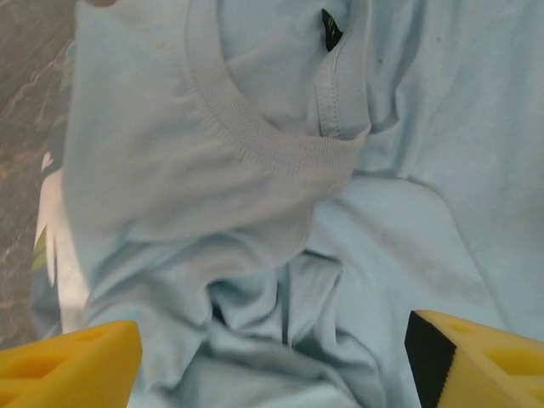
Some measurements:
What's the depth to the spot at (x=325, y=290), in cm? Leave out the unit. 18.5
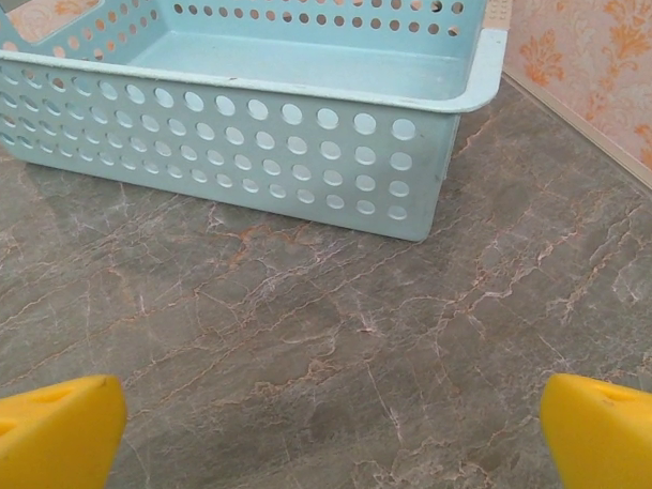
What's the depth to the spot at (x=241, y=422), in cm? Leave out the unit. 16.0
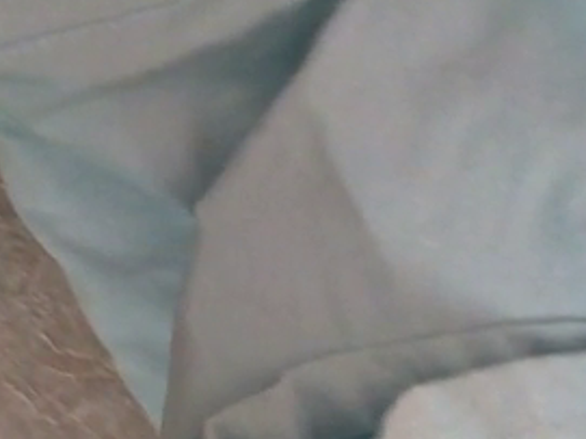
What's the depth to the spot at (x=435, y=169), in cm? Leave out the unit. 17.4
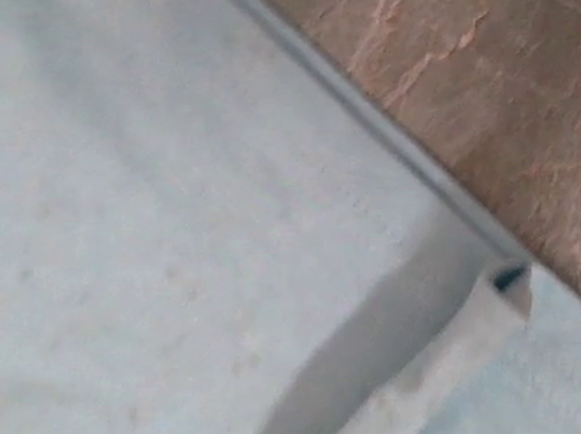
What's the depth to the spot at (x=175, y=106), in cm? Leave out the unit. 16.4
